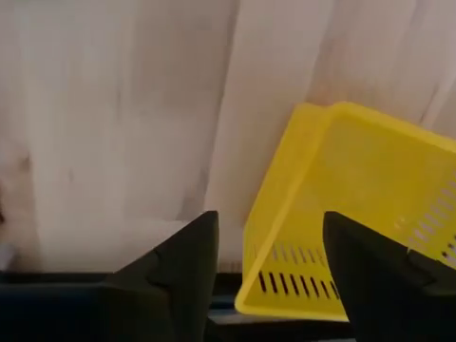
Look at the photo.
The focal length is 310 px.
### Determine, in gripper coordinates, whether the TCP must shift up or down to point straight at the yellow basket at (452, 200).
It's down in the gripper's frame.

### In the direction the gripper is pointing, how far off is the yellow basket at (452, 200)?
Approximately 7.7 cm.

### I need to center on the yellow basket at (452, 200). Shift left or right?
Right, that's it.

